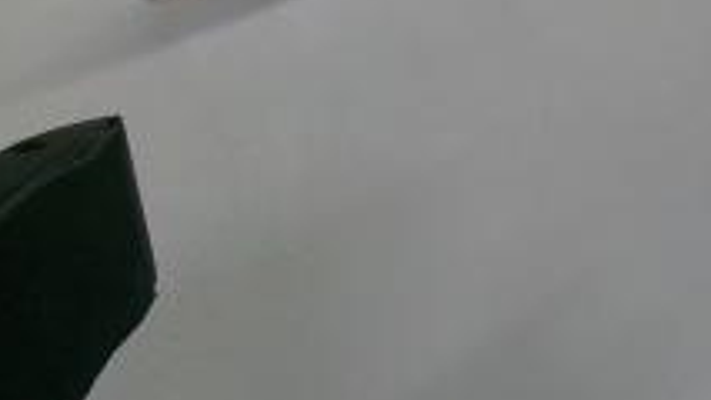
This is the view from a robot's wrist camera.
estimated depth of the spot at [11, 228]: 7.0 cm.
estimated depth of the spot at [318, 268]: 21.2 cm.
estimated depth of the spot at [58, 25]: 28.5 cm.
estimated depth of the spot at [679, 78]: 25.8 cm.
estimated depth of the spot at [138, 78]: 26.5 cm.
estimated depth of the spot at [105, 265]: 8.3 cm.
